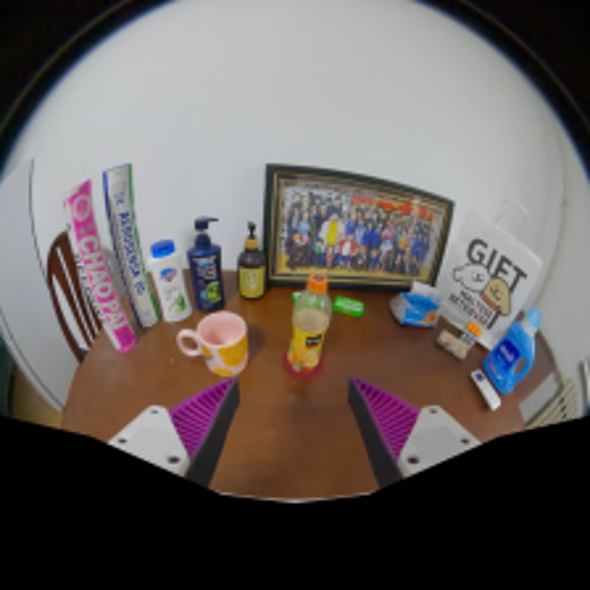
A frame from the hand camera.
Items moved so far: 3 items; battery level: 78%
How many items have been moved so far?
So far, 3 items have been moved.
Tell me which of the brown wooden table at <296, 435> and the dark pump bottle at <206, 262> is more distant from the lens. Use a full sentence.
Comparing the brown wooden table at <296, 435> with the dark pump bottle at <206, 262>, the object at greater depth is the dark pump bottle.
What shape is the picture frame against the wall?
Rectangular
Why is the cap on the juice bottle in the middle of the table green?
The cap on that bottle is orange, not green.
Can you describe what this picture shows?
A two-jawed gripper faces a brown table holding a mug, several bottles, a framed group photo, a gift bag and other household items against a pale wall.
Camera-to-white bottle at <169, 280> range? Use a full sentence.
The range from the camera to the white bottle at <169, 280> is 462mm.
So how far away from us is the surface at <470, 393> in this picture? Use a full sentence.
Along the camera's viewing axis, the surface at <470, 393> is 409mm out.
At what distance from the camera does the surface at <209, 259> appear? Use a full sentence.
The estimated depth of the surface at <209, 259> from the camera is 486mm.
